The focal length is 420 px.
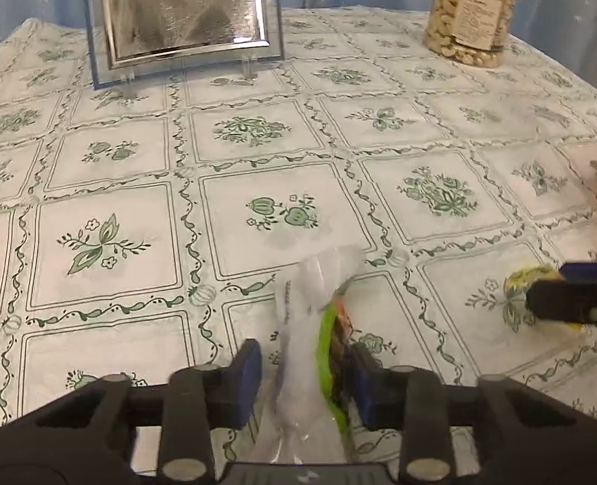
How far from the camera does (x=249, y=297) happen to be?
19.2cm

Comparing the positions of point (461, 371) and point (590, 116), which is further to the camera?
point (590, 116)

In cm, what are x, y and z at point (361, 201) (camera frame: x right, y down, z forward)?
(3.7, -2.4, 24.2)

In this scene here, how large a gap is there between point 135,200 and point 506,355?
216 millimetres

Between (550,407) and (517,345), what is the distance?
12.0 cm

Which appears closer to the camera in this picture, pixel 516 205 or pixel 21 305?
pixel 21 305

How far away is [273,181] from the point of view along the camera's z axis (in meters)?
0.248

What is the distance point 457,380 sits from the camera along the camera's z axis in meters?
0.167

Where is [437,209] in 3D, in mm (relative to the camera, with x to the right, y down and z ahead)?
(84, -21, 244)

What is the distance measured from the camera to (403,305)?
7.63 inches

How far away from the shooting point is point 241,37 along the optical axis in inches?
13.35

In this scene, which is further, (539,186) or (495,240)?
(539,186)

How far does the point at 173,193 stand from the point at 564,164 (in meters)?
0.306

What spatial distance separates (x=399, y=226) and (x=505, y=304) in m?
0.073

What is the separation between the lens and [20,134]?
0.910 ft

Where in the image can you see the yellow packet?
[521,282]

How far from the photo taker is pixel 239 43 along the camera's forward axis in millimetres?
340

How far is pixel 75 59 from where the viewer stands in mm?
381
